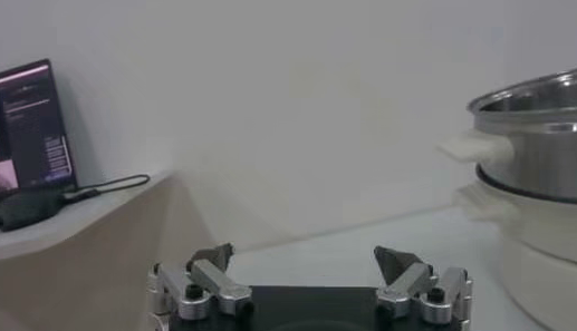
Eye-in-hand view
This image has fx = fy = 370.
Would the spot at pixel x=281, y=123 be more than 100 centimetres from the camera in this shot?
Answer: No
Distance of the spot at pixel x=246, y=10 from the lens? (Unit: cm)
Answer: 66.4 centimetres
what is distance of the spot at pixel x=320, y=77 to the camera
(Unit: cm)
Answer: 67.3 centimetres
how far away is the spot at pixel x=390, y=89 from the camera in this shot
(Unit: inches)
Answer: 26.2 inches
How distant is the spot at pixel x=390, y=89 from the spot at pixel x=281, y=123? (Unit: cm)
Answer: 20.8 centimetres
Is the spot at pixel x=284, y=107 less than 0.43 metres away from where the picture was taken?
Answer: No
